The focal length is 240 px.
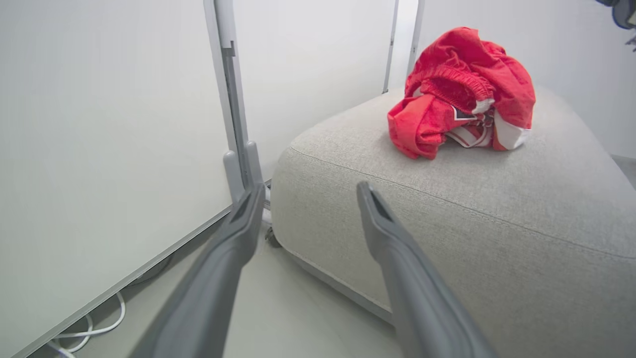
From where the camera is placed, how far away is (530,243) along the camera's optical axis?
0.846 ft

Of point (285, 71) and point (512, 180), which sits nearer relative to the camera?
point (512, 180)

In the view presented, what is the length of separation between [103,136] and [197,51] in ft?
0.815

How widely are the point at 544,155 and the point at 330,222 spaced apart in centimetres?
33.1

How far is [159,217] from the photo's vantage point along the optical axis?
53.5cm

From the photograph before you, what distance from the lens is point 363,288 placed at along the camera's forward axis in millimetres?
417

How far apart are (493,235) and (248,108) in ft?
2.019

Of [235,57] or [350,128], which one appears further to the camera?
[235,57]

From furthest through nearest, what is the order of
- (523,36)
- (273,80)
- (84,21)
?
(523,36)
(273,80)
(84,21)

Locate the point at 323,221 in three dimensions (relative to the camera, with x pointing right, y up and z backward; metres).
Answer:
(0.009, -0.085, -0.413)

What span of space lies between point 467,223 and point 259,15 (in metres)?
0.654

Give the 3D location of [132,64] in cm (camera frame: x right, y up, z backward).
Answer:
(-32.8, 18.7, -41.6)

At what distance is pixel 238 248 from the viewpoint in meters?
0.077

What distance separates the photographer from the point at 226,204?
2.303ft

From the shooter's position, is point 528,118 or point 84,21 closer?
point 528,118

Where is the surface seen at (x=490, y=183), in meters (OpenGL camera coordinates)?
(0.219, -0.016, -0.305)

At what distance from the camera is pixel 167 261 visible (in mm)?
631

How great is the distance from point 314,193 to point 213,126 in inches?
13.54

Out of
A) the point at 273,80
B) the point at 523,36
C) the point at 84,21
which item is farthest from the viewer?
the point at 523,36

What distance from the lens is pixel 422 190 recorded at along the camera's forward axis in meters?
0.323

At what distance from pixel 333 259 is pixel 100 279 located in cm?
46.0

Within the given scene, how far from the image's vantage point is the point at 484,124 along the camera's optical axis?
0.354 m

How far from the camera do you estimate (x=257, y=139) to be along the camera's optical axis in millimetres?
744
